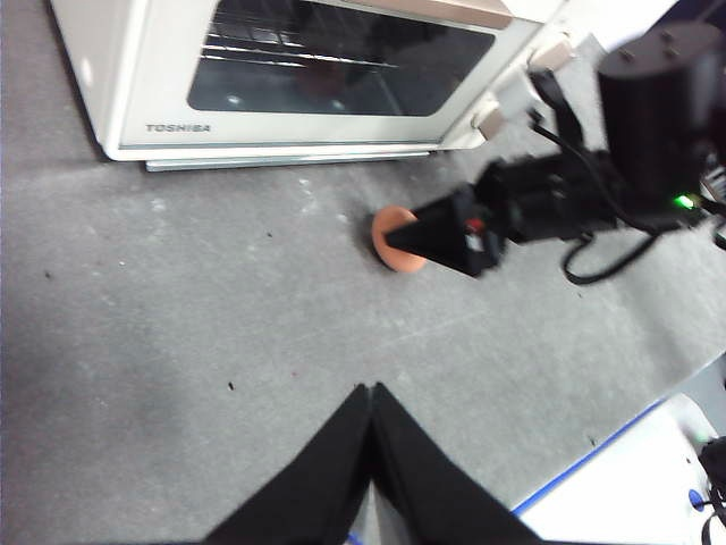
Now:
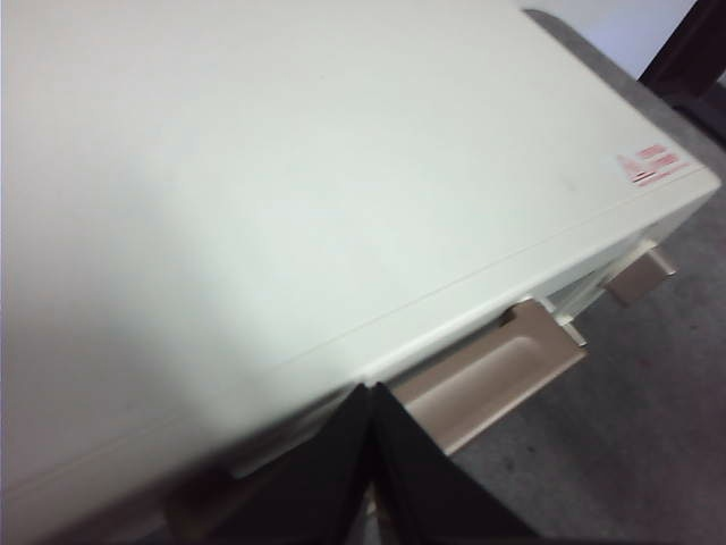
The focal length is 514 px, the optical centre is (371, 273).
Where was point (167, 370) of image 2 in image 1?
out of view
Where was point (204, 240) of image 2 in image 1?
out of view
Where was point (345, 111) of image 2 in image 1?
out of view
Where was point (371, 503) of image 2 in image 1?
on the gripper
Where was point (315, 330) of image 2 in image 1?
out of view
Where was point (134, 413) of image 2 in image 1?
out of view
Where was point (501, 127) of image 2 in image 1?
out of view
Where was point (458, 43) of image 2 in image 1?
out of view
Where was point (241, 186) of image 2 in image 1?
out of view
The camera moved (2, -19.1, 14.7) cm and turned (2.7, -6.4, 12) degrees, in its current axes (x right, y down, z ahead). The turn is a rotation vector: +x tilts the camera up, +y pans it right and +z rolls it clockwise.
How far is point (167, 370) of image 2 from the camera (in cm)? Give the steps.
Match in image 1: out of view, so can't triangulate
Estimated depth ≈ 11.9 cm
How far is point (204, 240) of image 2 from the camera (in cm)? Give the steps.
Match in image 1: out of view, so can't triangulate
Estimated depth ≈ 14.2 cm
